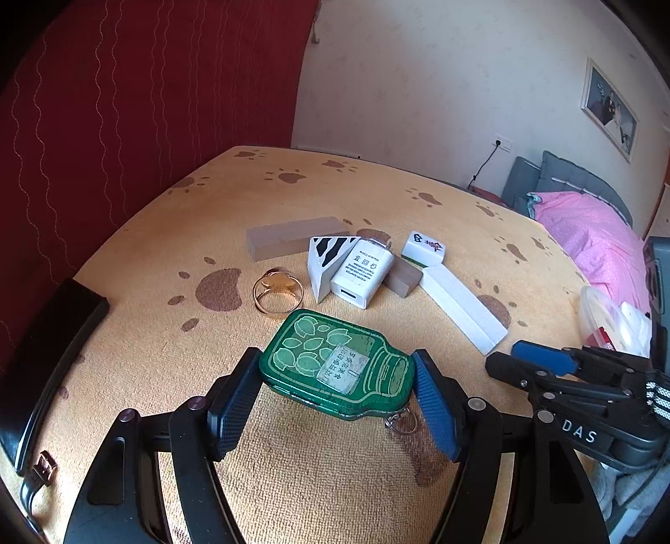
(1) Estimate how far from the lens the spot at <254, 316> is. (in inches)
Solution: 6.4 inches
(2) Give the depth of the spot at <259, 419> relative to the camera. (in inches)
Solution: 4.5 inches
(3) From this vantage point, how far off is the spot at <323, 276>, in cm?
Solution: 16.6 centimeters
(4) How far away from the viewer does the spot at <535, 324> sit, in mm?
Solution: 208 millimeters
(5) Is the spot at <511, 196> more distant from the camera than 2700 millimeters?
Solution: no
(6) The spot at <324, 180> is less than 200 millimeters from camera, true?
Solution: no
